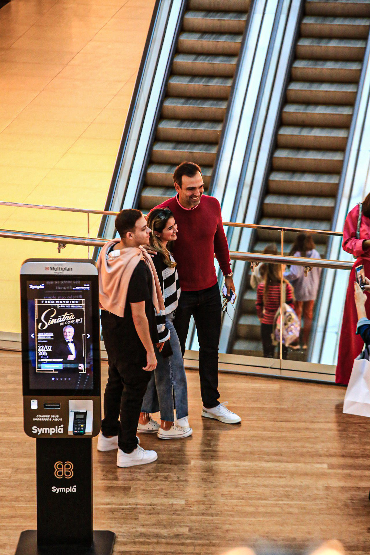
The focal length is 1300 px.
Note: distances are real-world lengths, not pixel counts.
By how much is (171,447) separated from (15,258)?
382 centimetres

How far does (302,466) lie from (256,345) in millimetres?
3129

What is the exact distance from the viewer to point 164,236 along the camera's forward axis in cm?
790

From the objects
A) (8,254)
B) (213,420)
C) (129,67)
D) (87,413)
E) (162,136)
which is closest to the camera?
(87,413)

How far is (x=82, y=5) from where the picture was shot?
31734 mm

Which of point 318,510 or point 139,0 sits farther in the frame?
point 139,0

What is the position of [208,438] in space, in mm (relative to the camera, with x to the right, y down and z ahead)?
(155, 1064, 8578)

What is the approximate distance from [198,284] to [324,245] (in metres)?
2.14

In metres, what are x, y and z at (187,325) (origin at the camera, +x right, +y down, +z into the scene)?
(0.01, 0.32, 8.81)

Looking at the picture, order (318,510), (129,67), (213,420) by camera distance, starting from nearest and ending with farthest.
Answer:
(318,510) → (213,420) → (129,67)

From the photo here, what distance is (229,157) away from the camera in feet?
58.9

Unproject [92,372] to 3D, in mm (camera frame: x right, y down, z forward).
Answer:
(-417, 426, 5852)

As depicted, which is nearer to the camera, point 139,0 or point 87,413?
point 87,413

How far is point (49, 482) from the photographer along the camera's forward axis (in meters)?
6.04

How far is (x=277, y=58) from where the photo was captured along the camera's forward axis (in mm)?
19359

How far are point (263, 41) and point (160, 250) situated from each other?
12.3 meters

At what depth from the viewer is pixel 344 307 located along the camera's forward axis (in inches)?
393

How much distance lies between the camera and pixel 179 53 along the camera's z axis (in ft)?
69.2

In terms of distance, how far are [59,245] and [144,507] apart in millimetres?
4630

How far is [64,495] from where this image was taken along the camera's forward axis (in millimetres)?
6047

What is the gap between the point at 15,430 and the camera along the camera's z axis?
8.62 metres

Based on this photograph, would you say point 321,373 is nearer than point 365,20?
Yes

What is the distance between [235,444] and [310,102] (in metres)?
11.7
